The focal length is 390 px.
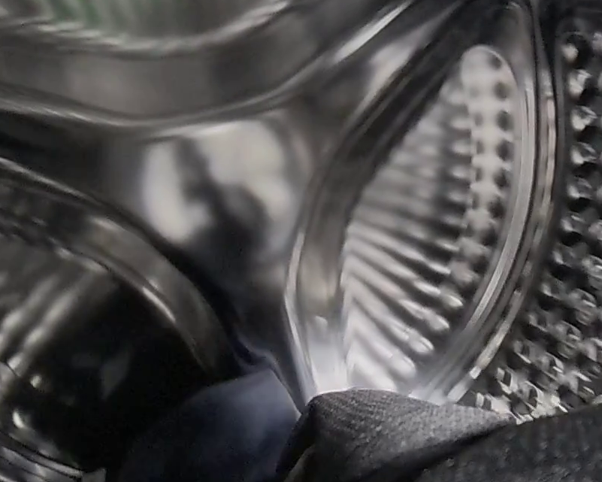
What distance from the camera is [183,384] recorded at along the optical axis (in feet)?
0.736

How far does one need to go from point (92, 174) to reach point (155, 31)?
76 millimetres

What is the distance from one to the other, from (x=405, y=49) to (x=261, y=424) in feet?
0.727

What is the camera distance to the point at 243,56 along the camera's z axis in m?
0.179

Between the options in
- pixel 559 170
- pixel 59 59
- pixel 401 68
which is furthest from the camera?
pixel 559 170

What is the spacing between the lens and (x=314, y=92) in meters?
0.192

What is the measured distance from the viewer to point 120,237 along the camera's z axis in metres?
0.193

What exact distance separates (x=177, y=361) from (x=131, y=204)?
0.092m

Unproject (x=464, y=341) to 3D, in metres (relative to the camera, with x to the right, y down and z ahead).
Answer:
(0.135, 0.085, 0.302)

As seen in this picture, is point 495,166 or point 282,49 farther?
point 495,166

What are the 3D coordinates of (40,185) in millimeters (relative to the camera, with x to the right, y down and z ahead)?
(-132, -28, 180)

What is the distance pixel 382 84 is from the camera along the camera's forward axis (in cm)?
20.4

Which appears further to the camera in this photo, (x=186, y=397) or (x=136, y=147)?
(x=186, y=397)

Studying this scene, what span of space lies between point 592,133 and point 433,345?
207mm

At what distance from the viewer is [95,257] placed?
194 mm

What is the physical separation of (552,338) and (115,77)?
33.5cm

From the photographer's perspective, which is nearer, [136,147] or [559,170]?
[136,147]

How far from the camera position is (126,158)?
18.2 cm

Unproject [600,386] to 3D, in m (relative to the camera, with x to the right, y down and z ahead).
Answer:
(0.208, 0.104, 0.216)

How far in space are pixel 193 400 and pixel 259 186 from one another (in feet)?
0.398

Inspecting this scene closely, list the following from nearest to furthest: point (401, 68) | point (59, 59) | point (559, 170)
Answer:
point (59, 59)
point (401, 68)
point (559, 170)

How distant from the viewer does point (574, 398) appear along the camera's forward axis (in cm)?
23.1

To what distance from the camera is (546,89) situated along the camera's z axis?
10.11 inches
